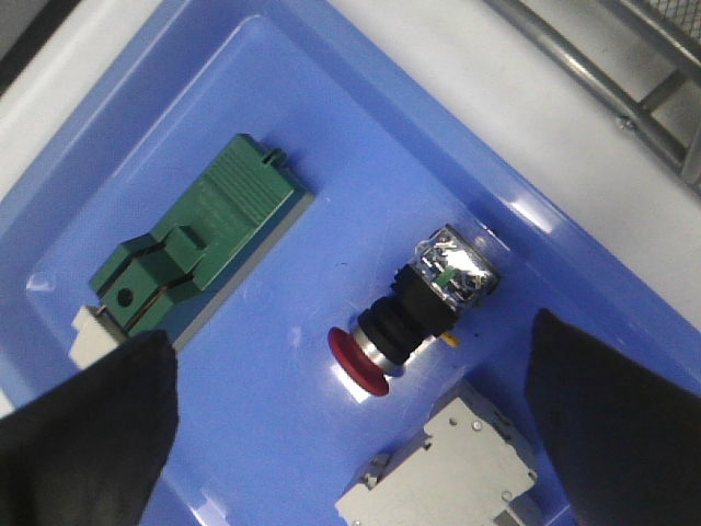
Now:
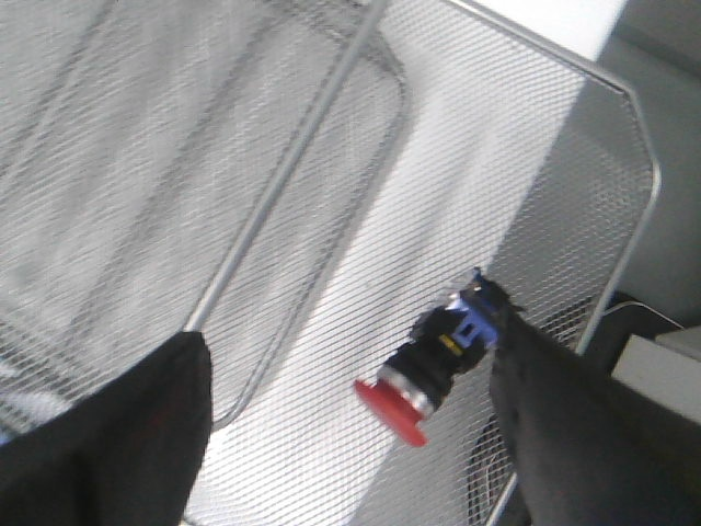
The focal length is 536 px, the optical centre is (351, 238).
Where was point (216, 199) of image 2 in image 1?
out of view
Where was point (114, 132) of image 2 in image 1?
out of view
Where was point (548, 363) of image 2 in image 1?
on the gripper
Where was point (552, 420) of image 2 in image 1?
on the gripper
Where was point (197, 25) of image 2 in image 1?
out of view
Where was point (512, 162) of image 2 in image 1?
out of view
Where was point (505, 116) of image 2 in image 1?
out of view
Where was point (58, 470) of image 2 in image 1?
on the gripper
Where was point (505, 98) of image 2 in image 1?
out of view
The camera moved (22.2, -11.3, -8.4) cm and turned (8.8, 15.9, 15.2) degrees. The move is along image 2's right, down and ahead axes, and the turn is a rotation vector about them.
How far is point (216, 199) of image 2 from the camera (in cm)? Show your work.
Same point in image 1: out of view, so can't triangulate
Depth ≈ 35.5 cm
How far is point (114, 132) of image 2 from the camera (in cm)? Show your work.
Same point in image 1: out of view, so can't triangulate
Depth ≈ 35.7 cm
